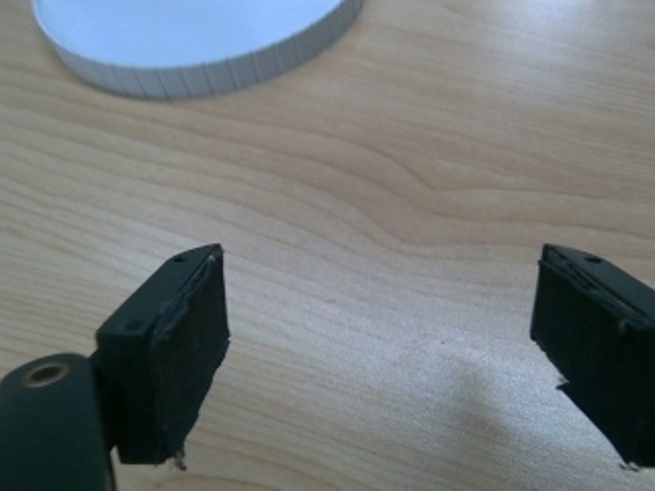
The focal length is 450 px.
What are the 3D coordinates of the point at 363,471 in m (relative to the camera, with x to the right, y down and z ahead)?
(0.010, 0.061, 0.120)

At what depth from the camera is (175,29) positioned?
0.659 ft

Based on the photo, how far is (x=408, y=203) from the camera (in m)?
0.16

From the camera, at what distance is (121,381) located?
6.6 centimetres

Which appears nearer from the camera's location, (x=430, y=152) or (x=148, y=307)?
(x=148, y=307)

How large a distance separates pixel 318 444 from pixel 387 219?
0.254 feet

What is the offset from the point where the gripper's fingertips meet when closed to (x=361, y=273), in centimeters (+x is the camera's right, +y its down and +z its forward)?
(-0.1, 0.1, 3.7)

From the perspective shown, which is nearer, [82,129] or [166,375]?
[166,375]

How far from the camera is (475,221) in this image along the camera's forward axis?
155mm

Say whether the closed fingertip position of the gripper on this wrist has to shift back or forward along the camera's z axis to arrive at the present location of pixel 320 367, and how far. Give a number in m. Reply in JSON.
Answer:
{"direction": "forward", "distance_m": 0.022}

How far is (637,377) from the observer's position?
6.6cm

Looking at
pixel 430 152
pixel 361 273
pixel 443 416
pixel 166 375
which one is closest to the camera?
pixel 166 375

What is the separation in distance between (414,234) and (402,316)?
0.03m

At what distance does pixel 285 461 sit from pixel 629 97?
0.19 metres

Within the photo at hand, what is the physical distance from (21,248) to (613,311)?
183mm

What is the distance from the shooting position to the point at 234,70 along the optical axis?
0.626 ft

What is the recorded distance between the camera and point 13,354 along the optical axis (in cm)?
14.3

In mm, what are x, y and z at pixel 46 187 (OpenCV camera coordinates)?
(-111, -23, 177)

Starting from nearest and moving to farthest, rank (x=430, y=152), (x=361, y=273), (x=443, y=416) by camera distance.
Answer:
(x=443, y=416), (x=361, y=273), (x=430, y=152)

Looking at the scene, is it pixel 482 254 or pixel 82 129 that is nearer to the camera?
pixel 482 254

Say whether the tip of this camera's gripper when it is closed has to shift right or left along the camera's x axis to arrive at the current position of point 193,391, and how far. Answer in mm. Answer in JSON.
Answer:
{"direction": "left", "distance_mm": 36}

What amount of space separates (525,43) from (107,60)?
0.18 m

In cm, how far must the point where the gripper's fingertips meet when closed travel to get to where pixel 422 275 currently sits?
4.0

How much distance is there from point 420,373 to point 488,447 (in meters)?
0.03

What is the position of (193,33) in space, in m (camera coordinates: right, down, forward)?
(-0.059, -0.094, 0.199)

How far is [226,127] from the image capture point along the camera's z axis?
18.6cm

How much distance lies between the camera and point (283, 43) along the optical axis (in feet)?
0.63
